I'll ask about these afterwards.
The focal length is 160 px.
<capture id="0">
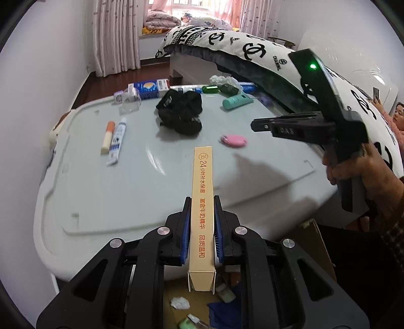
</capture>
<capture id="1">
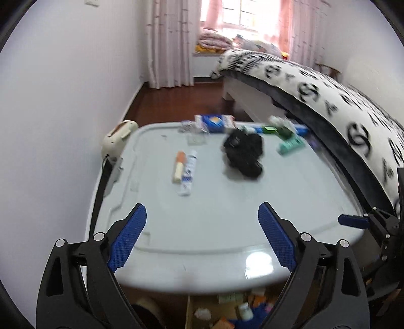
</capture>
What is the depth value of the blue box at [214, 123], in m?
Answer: about 0.44 m
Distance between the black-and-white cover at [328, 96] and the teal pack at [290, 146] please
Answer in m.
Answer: about 0.28 m
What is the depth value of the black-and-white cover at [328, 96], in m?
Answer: about 0.38 m
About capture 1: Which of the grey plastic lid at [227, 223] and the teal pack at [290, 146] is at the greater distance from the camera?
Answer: the teal pack
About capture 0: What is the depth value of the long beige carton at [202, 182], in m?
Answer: about 0.11 m
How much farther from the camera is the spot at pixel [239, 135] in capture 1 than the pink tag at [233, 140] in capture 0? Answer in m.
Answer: 0.10 m
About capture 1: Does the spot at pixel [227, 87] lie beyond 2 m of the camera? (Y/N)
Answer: N
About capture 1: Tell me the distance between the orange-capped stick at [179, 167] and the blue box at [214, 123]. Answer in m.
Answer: about 0.18 m
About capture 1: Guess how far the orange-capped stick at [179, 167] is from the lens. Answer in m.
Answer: about 0.34 m
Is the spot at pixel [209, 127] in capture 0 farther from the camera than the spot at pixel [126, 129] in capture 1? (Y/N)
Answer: N
